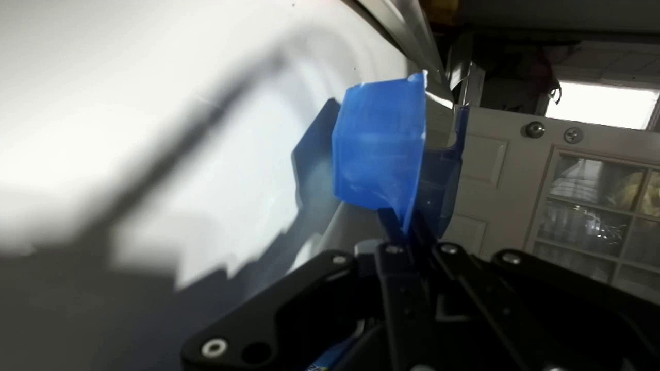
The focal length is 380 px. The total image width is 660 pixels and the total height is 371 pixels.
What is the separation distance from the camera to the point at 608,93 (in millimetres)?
3602

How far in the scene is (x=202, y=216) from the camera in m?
0.163

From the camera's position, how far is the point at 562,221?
5.531 feet

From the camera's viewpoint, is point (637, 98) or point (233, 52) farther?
point (637, 98)

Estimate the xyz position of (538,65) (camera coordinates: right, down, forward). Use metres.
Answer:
(1.935, -1.161, 3.569)

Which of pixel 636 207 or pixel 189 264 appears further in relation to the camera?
pixel 636 207

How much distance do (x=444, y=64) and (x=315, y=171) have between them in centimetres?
137.5

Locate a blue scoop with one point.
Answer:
[381, 147]

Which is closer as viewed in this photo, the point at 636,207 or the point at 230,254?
the point at 230,254

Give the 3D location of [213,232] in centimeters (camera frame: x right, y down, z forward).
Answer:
(-5.4, 2.0, 17.1)

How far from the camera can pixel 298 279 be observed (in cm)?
11.0

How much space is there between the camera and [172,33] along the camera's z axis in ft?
0.440

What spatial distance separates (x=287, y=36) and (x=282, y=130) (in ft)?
0.155

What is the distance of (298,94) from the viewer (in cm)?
20.8

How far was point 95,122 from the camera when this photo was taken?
11.6 centimetres

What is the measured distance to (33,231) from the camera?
0.106 metres

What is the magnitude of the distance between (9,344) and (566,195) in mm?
1906

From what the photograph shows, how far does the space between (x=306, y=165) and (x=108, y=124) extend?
124 mm
